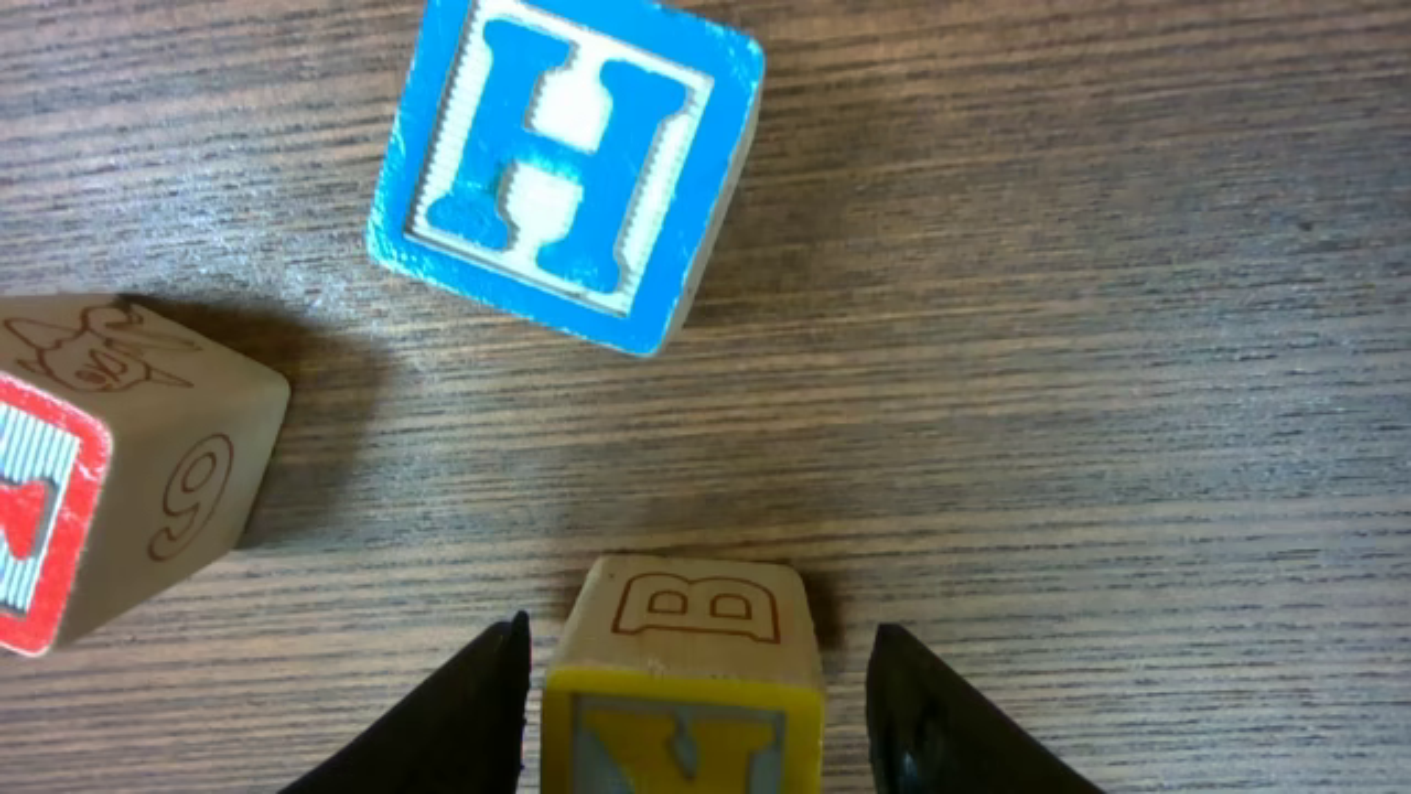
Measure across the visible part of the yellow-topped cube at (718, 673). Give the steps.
True span ≈ 3.0 cm
Opposite edges: (547, 673), (821, 673)
Span in the image = 821 - 547 = 274 px
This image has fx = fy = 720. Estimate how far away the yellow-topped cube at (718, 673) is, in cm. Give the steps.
Distance from the camera = focal length · true span / span in the image = 720 · 3.0 / 274 = 7.9 cm
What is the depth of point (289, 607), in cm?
11.0
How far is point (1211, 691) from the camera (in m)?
0.105
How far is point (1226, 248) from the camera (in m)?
0.095
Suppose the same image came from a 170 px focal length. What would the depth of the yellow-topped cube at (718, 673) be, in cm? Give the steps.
Distance from the camera = focal length · true span / span in the image = 170 · 3.0 / 274 = 1.9 cm
